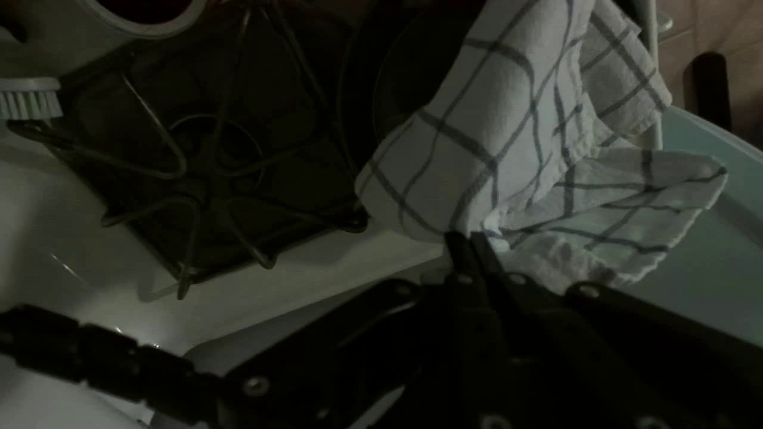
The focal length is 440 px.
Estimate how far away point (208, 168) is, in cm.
38.2
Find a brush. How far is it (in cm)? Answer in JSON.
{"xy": [30, 98], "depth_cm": 31.3}
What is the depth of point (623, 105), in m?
0.267
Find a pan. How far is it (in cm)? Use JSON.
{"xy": [411, 71], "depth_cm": 30.4}
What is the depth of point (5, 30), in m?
0.310
